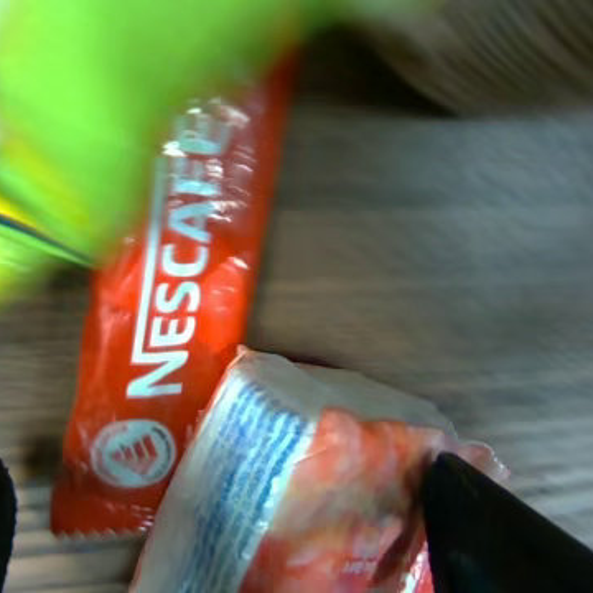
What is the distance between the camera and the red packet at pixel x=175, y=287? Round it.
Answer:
Approximately 4 in
